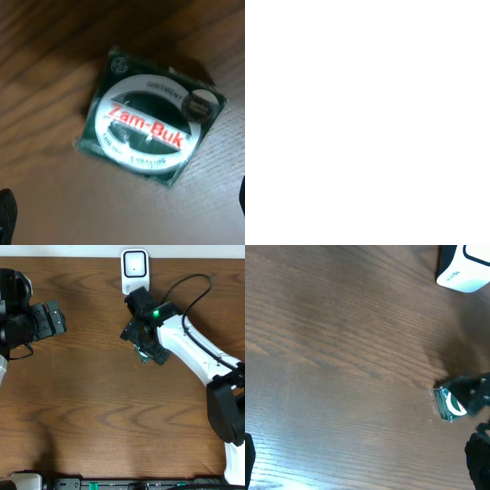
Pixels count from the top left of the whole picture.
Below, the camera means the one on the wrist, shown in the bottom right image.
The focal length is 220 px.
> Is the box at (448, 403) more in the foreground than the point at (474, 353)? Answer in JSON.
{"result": true}
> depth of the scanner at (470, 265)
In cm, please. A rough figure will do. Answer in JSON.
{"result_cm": 37}
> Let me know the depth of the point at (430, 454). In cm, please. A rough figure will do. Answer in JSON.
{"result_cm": 40}
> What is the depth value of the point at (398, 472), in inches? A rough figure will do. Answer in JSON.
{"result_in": 15}
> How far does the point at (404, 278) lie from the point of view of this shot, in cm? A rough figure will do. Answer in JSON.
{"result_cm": 40}
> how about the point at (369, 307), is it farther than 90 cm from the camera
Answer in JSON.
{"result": false}
